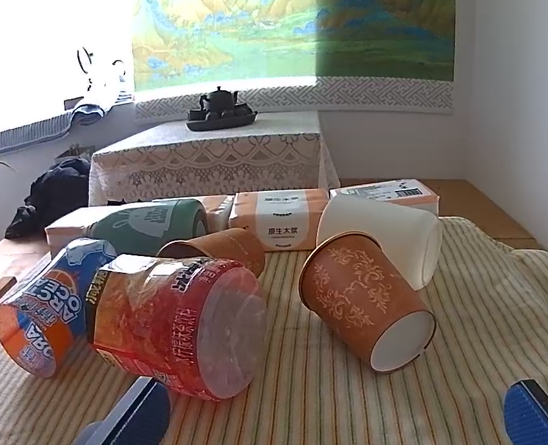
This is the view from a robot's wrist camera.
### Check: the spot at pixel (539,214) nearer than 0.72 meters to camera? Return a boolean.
False

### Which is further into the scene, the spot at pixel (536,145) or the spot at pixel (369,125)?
Looks like the spot at pixel (369,125).

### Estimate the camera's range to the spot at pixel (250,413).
About 0.220 meters from the camera.

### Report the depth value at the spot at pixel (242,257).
I'd estimate 0.316 meters.

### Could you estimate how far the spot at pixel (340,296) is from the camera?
Roughly 0.249 meters.

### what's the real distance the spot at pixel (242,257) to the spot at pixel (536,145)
Around 1.195 meters.

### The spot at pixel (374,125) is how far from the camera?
About 1.712 meters from the camera.

